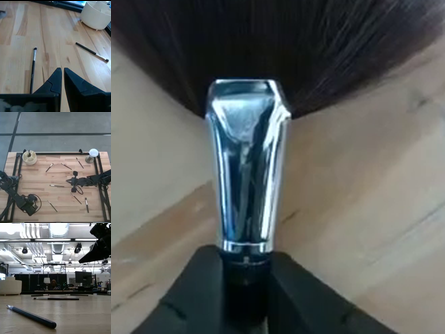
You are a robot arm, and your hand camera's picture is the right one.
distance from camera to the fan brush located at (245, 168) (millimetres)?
90
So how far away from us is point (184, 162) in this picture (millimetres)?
97
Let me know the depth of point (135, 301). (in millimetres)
103
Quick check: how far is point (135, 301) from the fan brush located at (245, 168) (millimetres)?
45
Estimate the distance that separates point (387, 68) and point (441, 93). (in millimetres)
13
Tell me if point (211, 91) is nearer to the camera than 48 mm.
no
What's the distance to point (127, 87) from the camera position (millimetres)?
93
